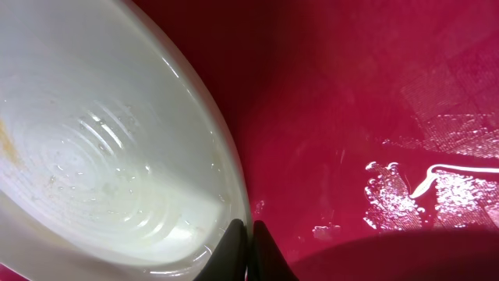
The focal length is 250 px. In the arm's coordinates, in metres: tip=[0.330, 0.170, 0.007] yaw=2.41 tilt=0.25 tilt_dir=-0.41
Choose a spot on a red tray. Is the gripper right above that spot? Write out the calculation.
Red tray: pixel (437, 179)
Going straight down, the gripper lands at: (254, 207)
Error right in the picture ≈ 0.059 m
Error up in the picture ≈ 0.027 m
Picture right, in the arm's axes = (cos(yaw), sin(yaw)) = (cos(2.41), sin(2.41)) = (-0.744, 0.668)
Picture up, in the arm's axes = (-sin(yaw), cos(yaw)) = (-0.668, -0.744)
Move = error right × picture right + error up × picture up = 0.059 × (-0.744, 0.668) + 0.027 × (-0.668, -0.744) = (-0.062, 0.019) m
New position = tip + move = (0.330, 0.170) + (-0.062, 0.019) = (0.268, 0.189) m
Distance to move = √((-0.062)² + 0.019²) = 0.065 m
Lined up (within 0.02 m)? 0.065 ≥ 0.02, so no
